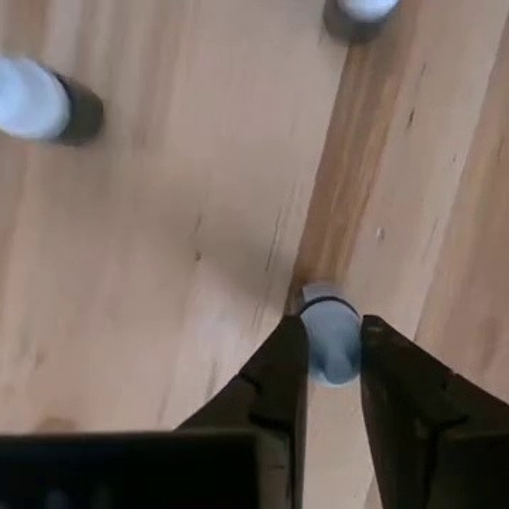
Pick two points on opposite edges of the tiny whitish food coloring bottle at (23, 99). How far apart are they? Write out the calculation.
True size ~ 1.9 cm
Edge pixels: (7, 133), (41, 65)
Size in pixels = sqrt((41 - 7)**2 + (133 - 65)**2) = 76 px
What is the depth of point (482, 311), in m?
0.149
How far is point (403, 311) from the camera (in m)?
0.149
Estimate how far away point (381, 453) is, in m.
0.083
